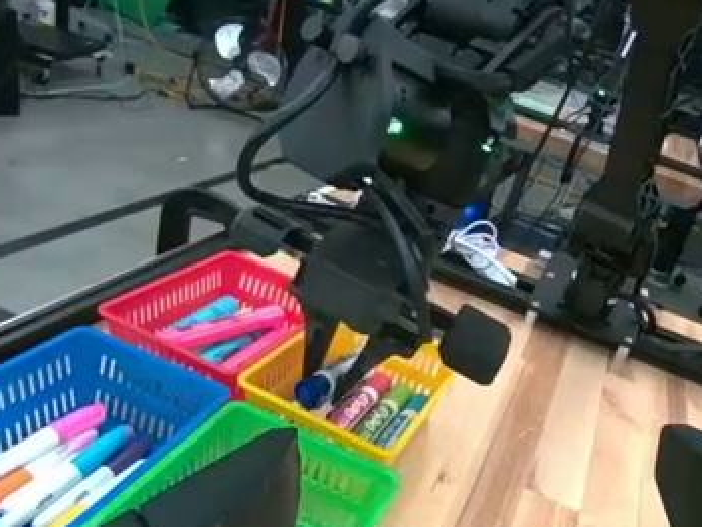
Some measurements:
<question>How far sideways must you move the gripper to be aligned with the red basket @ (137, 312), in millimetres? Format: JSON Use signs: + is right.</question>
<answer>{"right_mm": -224}</answer>
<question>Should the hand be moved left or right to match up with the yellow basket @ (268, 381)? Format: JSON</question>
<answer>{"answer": "left"}</answer>
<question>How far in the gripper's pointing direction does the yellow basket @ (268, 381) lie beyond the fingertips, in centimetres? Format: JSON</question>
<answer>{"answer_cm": 31.9}</answer>
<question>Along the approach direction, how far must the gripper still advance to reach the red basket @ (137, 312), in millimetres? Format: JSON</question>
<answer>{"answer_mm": 360}</answer>
